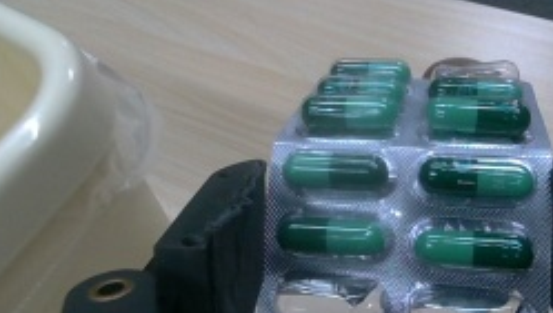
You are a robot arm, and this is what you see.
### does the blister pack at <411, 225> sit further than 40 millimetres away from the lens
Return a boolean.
true

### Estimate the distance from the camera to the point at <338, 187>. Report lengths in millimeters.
around 90 millimetres

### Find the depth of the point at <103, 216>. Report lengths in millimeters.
around 131 millimetres

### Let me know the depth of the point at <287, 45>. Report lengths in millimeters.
around 339 millimetres

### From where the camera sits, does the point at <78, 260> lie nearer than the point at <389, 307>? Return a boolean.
false

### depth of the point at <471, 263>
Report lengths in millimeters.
around 82 millimetres

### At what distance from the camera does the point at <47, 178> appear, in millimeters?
around 108 millimetres

